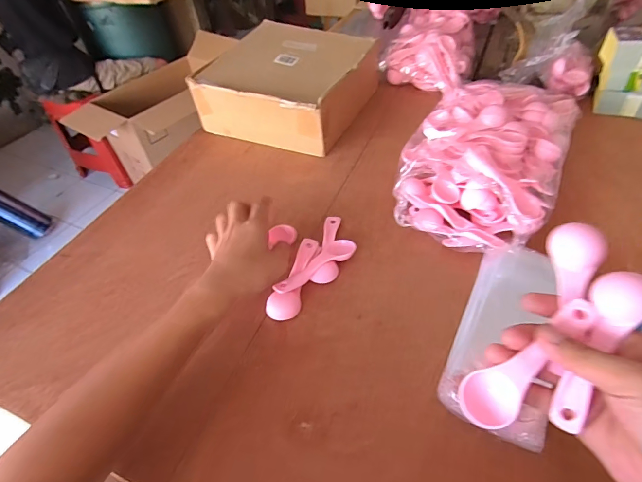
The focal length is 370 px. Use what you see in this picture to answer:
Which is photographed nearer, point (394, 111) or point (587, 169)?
point (587, 169)

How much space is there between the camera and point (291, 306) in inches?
16.58

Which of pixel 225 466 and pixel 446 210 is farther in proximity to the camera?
pixel 446 210

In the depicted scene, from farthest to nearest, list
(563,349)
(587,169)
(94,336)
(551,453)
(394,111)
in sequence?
(394,111), (587,169), (94,336), (551,453), (563,349)

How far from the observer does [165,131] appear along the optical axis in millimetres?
1973

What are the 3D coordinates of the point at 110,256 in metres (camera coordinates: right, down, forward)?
(-0.295, 0.022, 0.525)

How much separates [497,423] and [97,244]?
0.54 metres

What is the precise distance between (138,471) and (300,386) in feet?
0.51

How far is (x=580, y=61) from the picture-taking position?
0.69 m

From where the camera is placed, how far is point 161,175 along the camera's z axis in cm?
65.2

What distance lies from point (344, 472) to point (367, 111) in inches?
24.08

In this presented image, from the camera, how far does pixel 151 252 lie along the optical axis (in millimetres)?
522

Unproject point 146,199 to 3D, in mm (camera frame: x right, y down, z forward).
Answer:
(-281, -67, 602)

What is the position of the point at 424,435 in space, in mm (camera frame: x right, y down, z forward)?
(91, 171, 327)

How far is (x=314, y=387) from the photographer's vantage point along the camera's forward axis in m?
0.36

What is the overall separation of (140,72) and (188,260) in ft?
7.96

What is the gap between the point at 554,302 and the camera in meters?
0.28

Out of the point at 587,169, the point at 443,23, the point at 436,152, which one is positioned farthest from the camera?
the point at 443,23

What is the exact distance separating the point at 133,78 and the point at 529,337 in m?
2.70

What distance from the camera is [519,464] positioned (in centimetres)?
30.4

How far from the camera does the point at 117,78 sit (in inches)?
89.75

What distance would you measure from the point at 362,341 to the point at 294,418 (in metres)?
0.10

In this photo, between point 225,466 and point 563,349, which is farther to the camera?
point 225,466
